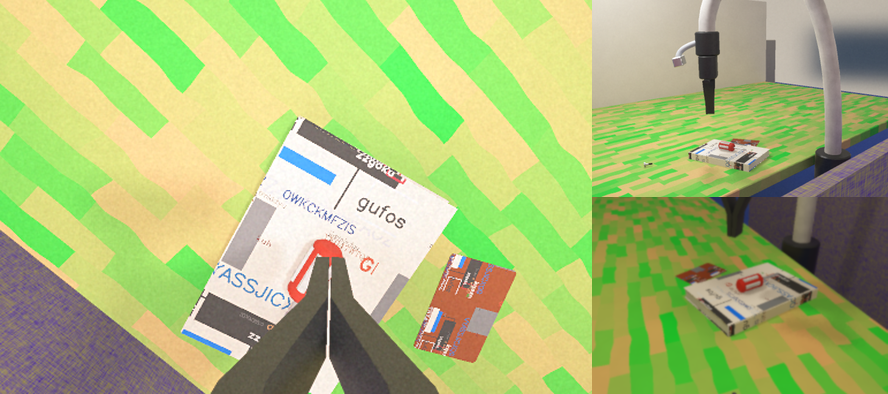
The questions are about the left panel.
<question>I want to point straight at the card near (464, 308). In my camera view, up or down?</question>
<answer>Direction: down.</answer>
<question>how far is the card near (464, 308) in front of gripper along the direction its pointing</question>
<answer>Estimated 12.0 centimeters.</answer>
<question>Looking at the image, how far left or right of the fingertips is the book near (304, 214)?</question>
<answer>Looks like 1.8 centimeters to the left.</answer>
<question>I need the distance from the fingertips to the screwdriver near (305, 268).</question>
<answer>About 8.9 centimeters.</answer>
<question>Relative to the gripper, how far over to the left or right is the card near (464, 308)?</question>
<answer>10.4 centimeters to the right, approximately.</answer>
